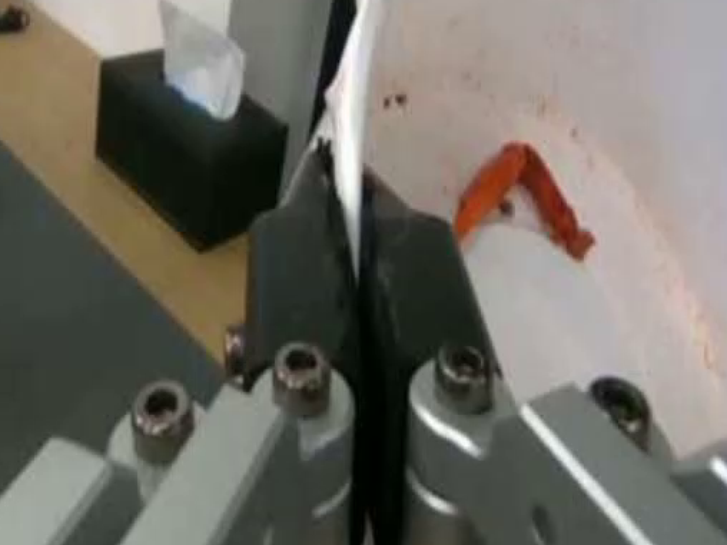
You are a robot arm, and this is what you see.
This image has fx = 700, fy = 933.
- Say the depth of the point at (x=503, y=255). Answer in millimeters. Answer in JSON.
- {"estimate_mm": 216}
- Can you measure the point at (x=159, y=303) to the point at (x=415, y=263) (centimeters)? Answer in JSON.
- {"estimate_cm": 59.9}
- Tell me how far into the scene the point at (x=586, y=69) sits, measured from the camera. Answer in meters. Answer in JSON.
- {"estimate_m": 0.225}
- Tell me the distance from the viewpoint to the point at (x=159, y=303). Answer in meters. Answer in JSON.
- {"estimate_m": 0.671}
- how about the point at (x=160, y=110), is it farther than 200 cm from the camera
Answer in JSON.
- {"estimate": false}
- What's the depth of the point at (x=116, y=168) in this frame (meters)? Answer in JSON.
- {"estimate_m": 0.801}
